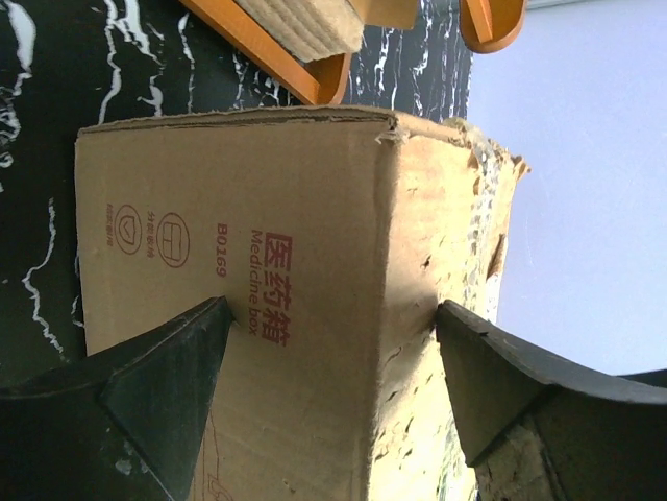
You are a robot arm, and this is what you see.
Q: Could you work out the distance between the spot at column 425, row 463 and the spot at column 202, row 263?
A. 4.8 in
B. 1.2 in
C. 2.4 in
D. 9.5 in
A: A. 4.8 in
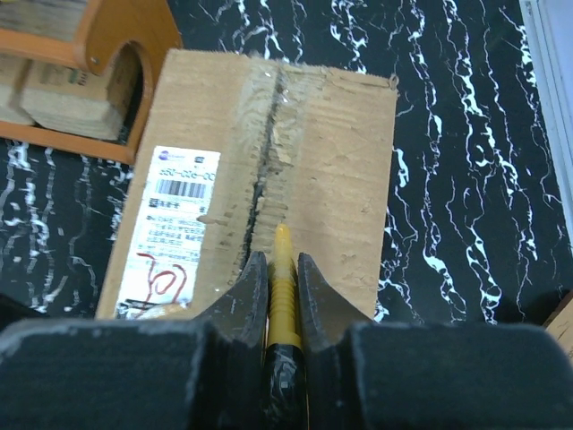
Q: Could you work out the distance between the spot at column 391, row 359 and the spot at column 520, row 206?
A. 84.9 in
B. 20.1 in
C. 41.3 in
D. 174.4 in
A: B. 20.1 in
